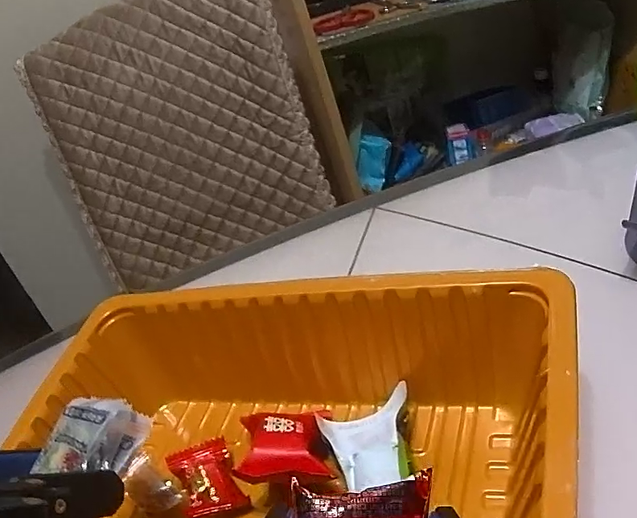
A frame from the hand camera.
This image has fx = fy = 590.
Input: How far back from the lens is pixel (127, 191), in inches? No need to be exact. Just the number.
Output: 40
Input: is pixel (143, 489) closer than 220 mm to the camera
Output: no
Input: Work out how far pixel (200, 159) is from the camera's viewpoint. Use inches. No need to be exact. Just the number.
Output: 40
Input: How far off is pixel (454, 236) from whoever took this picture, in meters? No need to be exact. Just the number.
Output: 0.42
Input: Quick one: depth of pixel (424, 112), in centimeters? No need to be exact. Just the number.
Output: 122
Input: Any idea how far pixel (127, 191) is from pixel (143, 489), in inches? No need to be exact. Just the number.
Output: 32
